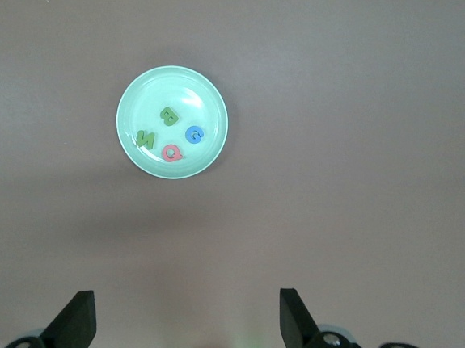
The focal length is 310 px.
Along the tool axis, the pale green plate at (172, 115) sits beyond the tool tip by 423 millimetres.
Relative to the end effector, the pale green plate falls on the left.
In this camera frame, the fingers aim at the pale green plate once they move up.
